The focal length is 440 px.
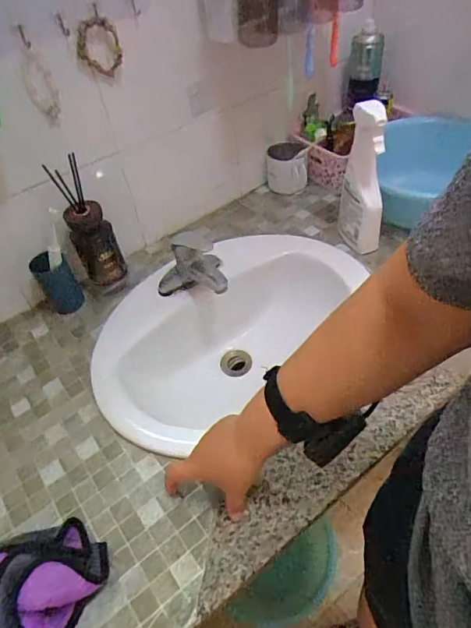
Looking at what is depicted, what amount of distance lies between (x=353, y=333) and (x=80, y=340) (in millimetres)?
505

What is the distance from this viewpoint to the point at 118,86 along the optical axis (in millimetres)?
685

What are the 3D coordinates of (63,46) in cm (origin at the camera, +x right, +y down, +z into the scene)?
(-23.5, -36.6, 60.3)

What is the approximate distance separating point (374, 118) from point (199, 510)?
23.09 inches

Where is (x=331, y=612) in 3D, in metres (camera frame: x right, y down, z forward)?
(0.211, 0.655, 0.969)

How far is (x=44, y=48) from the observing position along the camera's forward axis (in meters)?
0.592

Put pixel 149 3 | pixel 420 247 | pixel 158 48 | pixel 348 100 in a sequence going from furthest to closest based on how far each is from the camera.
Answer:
pixel 348 100 → pixel 158 48 → pixel 149 3 → pixel 420 247

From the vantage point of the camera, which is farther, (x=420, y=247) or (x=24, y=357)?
(x=24, y=357)

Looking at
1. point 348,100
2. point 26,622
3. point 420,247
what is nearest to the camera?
point 420,247

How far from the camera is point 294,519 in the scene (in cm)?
51.3

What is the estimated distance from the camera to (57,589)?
0.460 metres

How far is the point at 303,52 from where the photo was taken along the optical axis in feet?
2.370

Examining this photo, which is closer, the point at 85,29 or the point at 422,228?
the point at 422,228

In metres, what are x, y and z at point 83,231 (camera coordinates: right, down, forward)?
(-0.244, -0.134, 0.712)

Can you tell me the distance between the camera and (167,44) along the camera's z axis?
2.590 ft

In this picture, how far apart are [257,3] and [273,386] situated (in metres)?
0.600

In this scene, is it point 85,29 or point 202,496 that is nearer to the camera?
point 202,496

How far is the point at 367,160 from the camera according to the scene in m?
0.689

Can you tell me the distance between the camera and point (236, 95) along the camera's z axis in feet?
2.691

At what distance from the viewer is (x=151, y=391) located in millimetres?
730

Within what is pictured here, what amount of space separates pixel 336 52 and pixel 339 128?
139 millimetres

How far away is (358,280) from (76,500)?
56.8 centimetres

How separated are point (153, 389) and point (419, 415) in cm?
40.9
